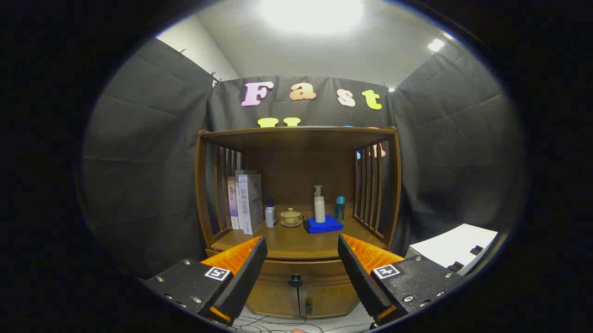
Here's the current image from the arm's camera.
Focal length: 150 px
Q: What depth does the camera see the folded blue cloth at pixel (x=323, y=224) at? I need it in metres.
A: It's 0.551m away.
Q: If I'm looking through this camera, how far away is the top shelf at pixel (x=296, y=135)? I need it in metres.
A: Approximately 0.404m.
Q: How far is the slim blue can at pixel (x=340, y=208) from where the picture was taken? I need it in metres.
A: 0.594m, roughly.
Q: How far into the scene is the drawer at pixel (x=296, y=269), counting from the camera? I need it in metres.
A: I'd say 0.328m.
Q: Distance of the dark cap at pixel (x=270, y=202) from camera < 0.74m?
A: Yes
